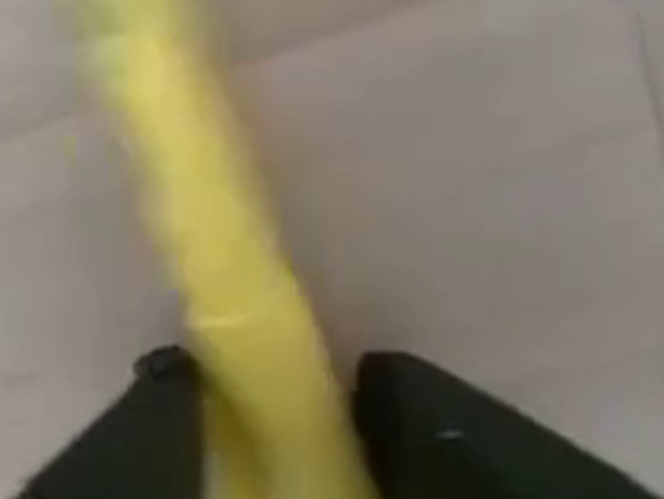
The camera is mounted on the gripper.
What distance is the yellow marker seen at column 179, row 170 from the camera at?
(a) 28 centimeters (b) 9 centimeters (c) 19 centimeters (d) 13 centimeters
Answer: (b) 9 centimeters
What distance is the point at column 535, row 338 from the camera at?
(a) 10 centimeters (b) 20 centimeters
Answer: (a) 10 centimeters
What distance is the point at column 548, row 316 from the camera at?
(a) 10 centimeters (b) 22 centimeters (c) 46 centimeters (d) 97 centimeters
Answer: (a) 10 centimeters
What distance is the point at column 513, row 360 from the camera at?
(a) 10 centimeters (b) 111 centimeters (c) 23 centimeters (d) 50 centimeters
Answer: (a) 10 centimeters
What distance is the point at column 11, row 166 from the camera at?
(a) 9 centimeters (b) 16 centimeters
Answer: (a) 9 centimeters
